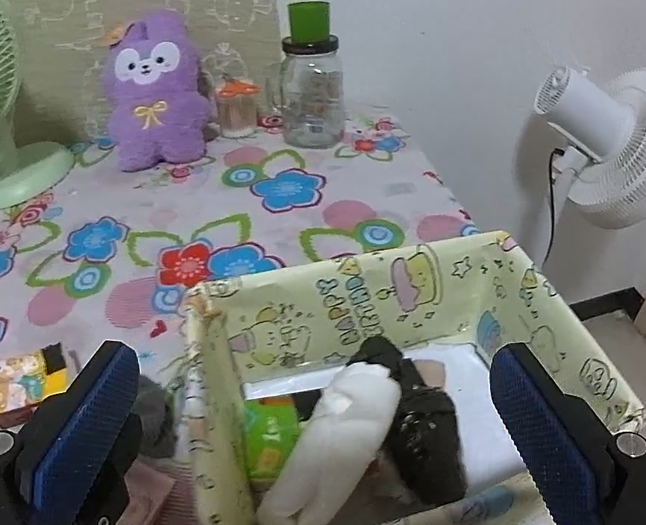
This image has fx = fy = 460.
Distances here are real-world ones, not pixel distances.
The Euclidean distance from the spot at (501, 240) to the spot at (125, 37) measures 54.8 centimetres.
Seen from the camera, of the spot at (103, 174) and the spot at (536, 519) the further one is the spot at (103, 174).
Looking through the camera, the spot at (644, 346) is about 116.0 centimetres away.
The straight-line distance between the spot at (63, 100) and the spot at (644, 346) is 160.1 centimetres.
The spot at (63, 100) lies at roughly 60.9 centimetres from the camera.
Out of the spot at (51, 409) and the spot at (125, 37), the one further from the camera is the spot at (125, 37).
